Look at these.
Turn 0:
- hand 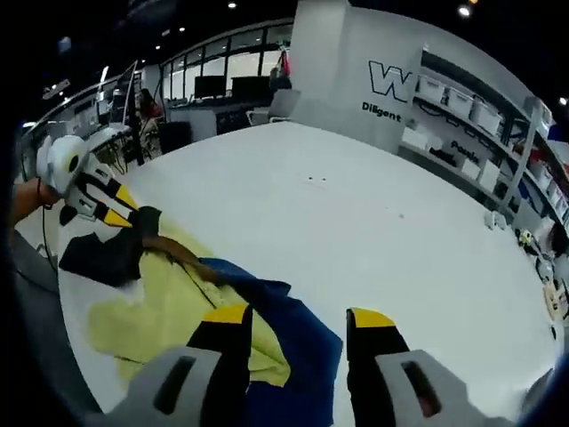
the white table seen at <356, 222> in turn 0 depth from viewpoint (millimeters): 332
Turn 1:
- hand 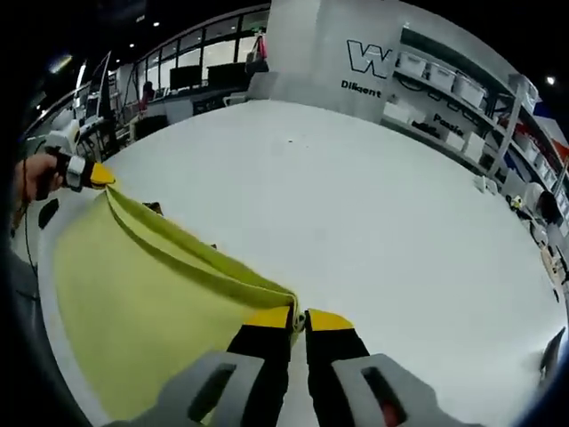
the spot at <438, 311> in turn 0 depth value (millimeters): 197
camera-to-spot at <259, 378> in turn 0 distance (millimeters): 123
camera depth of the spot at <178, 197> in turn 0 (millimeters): 323
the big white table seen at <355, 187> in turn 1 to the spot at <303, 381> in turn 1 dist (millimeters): 264
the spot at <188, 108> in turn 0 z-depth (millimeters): 1750
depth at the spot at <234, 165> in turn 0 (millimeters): 451
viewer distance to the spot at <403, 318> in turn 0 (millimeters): 193
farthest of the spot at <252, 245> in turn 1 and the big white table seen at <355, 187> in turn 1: big white table seen at <355, 187> in turn 1
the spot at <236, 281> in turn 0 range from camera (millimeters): 181
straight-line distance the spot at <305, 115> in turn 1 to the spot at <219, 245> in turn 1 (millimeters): 648
